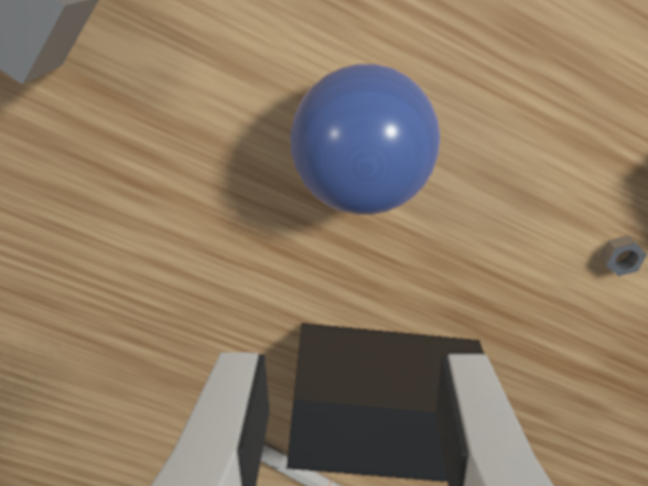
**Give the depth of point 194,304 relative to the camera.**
0.292 m.

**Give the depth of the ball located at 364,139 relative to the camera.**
0.193 m.

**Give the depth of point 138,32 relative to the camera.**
0.232 m.

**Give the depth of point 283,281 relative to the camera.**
0.285 m.

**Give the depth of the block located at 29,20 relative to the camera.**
0.199 m.

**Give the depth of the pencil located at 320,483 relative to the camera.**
0.340 m.

